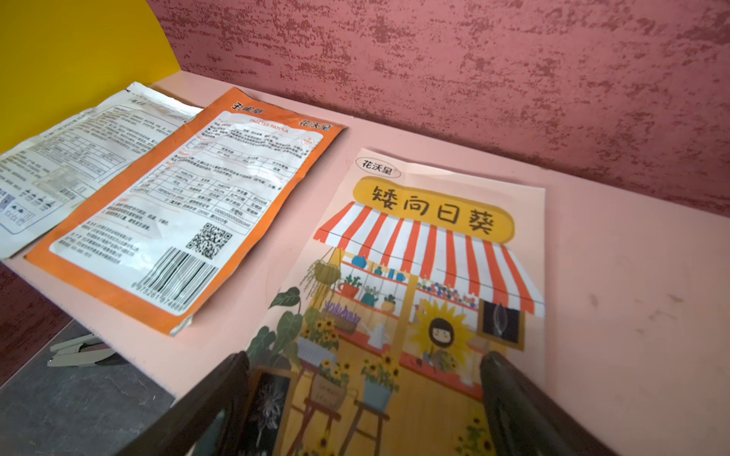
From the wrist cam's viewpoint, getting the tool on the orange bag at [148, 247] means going up.
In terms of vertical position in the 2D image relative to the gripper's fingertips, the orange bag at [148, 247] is further up.
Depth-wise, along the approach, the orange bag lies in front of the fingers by 2 in.
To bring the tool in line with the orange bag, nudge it left.
